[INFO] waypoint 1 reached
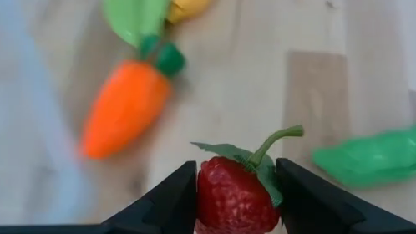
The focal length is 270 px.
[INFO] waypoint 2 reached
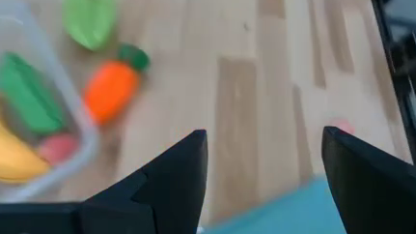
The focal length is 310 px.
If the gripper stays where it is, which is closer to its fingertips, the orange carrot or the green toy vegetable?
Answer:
The orange carrot.
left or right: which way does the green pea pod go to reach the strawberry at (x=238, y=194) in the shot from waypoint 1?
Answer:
Left.
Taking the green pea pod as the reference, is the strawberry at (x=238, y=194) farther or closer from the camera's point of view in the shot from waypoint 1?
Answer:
Closer.
